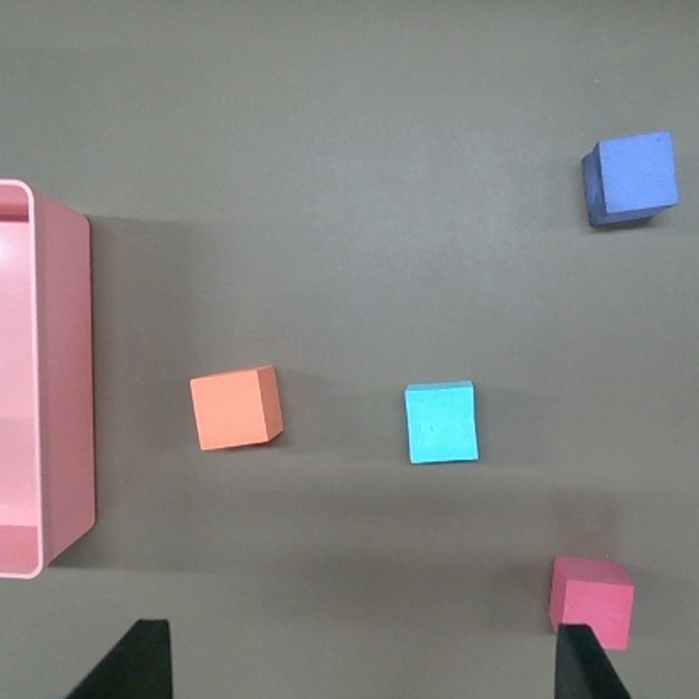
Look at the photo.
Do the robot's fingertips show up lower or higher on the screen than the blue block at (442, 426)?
Lower
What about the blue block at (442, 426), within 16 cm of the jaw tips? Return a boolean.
False
